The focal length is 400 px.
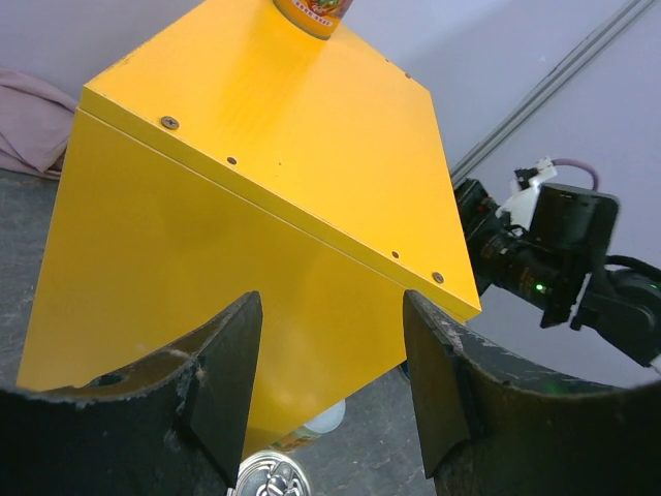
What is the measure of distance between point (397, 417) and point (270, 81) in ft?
1.736

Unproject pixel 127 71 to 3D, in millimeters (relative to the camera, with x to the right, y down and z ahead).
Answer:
(-99, -83, 189)

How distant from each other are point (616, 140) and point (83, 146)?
0.870 metres

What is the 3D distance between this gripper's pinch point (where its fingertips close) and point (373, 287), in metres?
0.093

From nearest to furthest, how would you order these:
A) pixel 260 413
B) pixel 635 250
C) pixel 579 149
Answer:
pixel 260 413
pixel 635 250
pixel 579 149

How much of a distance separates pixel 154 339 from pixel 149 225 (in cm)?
11.4

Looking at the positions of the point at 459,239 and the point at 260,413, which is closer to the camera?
the point at 459,239

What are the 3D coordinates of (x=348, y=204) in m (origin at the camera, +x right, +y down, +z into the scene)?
(0.007, -0.025, 0.232)

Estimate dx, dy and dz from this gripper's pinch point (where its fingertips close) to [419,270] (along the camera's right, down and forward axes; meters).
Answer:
(0.050, -0.006, 0.084)

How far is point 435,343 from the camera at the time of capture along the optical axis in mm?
101

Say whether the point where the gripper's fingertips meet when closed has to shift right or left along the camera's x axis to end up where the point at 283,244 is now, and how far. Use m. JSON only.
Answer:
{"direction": "left", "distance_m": 0.027}

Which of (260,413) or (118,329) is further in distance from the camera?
(260,413)

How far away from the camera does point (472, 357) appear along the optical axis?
0.086m

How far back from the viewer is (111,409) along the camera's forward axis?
4.7 centimetres

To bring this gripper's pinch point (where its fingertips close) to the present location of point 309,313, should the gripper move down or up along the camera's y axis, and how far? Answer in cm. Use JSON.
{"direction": "down", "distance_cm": 2.3}

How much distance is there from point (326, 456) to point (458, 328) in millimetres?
478

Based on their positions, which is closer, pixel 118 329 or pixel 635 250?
pixel 118 329

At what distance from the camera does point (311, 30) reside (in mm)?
369

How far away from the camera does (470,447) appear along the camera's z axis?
77 millimetres

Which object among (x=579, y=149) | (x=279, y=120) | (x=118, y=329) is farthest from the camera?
(x=579, y=149)

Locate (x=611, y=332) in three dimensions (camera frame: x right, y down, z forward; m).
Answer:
(0.236, 0.073, 0.342)

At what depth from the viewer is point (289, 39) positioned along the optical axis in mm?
334

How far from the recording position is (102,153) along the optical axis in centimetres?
18.9

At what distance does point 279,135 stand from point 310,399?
220 millimetres

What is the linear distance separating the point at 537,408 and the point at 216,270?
210 mm

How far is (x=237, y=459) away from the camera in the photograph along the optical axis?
0.109 metres

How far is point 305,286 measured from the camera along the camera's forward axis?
0.243m
